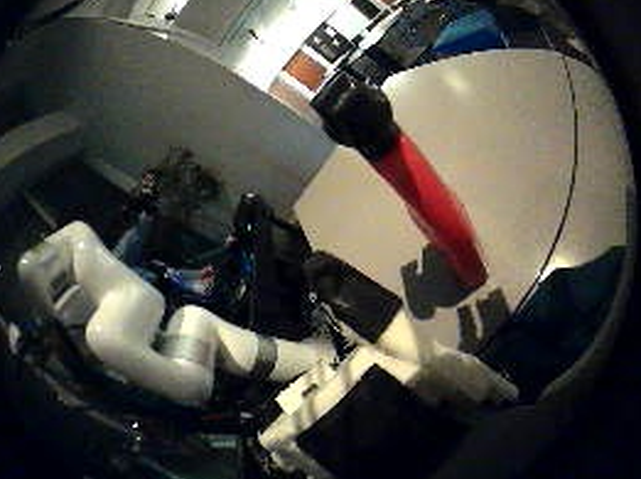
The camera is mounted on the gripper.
Could you figure out which of point (298,163) and point (423,119) is farther away? Tell me briefly.

Point (298,163), by depth.

Identify the one closer to the camera: point (256,121) or point (330,202). Tell me briefly.

The closer one is point (330,202).

How far away does point (246,141) sit from the point where this was shot? Tell me briefly.

It's 5.2 feet away.

Please report the distance between the lens and point (197,141). Tell me briefly.

About 4.9 feet.

how far away is point (268,180) from the camera in this shot
Tell me briefly.

Roughly 6.3 feet from the viewpoint.

How far is it from point (197,141) over to point (298,163)? Tell me briefly.

Around 3.6 feet, point to point.

